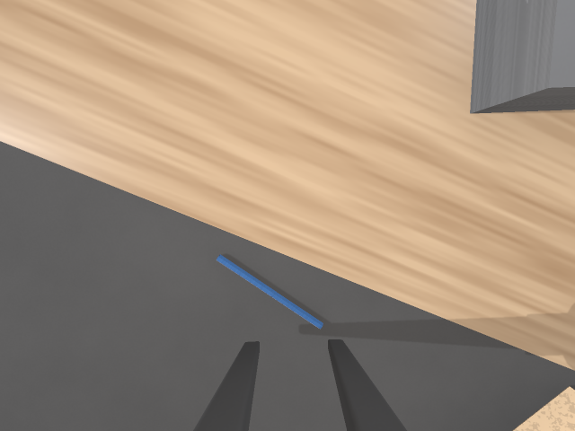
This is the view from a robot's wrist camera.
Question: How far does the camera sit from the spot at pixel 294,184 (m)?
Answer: 0.118 metres

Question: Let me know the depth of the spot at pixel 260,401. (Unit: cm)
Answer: 13.4 centimetres

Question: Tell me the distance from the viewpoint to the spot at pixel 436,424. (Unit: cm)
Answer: 13.7 centimetres

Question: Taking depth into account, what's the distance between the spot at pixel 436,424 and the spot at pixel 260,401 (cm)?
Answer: 9.0 centimetres

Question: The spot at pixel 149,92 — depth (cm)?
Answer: 11.1 centimetres

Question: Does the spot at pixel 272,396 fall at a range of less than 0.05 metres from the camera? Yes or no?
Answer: No

